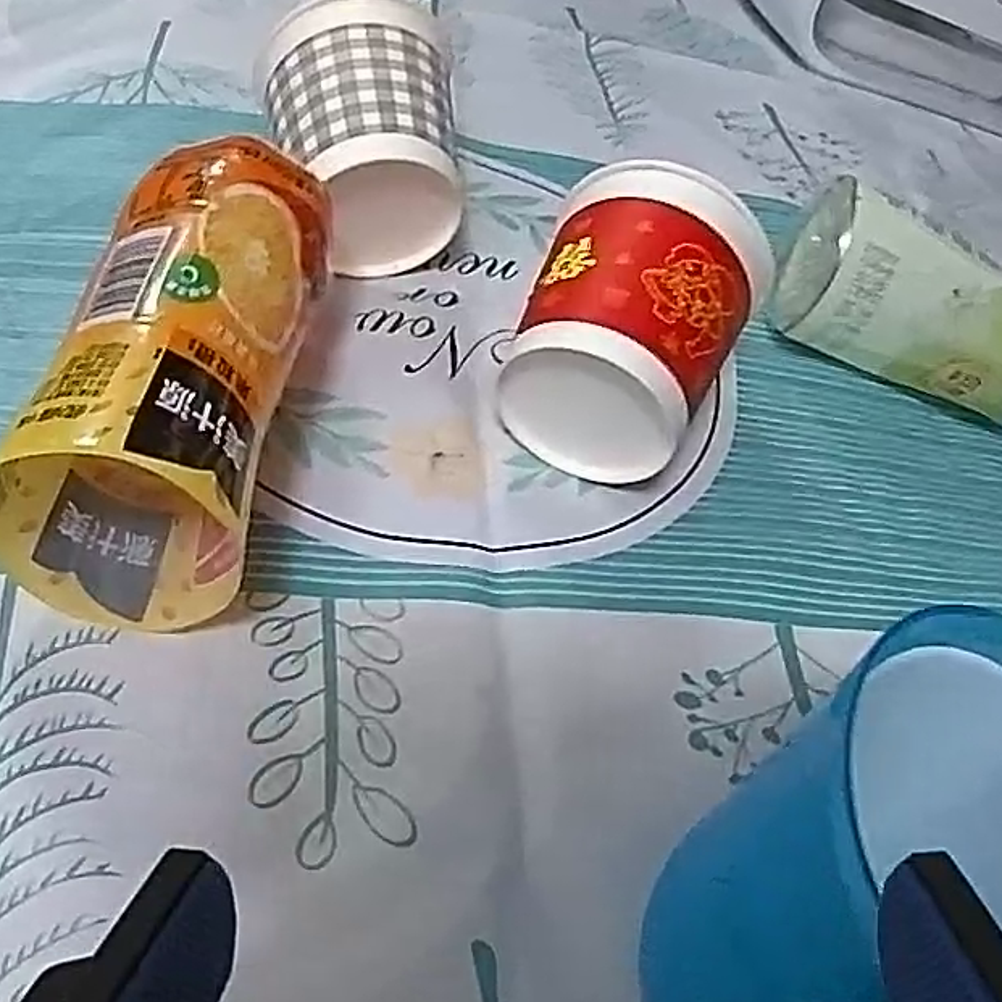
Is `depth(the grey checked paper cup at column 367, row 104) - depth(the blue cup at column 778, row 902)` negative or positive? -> positive
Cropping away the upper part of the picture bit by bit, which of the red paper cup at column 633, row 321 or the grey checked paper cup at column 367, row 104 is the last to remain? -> the red paper cup
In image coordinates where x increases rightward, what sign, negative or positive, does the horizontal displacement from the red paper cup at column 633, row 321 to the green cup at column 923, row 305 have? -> positive
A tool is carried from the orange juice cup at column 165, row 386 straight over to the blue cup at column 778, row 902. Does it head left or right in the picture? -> right
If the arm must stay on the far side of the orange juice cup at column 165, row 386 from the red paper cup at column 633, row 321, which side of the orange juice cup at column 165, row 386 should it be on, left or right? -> left
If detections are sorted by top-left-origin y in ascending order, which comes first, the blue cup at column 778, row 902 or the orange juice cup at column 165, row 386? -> the orange juice cup
